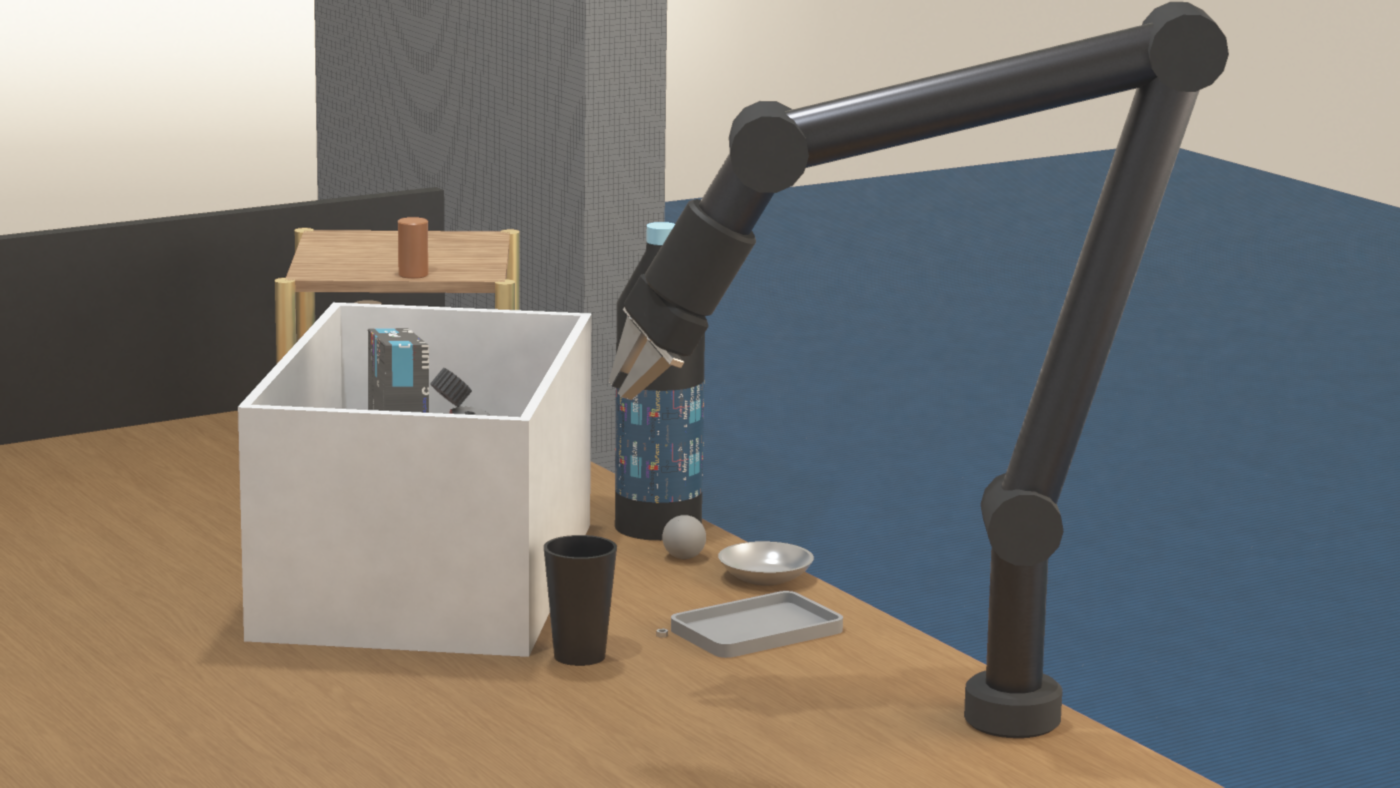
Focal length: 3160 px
> Give the 3D distance separating the bowl near [765, 562] and point [948, 591]. (Unit: cm) Tell me briefly.
I get 239 cm.
> How far from the camera would you say the cup near [580, 596] is in cm? Tell me briefly.
I'd estimate 278 cm.
> Quick one: depth of point [565, 601] in cm? Tell me briefly.
278 cm or so.
> Let me check the distance from the cup near [580, 596] to the tray near [756, 624]. (Unit: cm) Tell me briefly.
I'd say 20 cm.
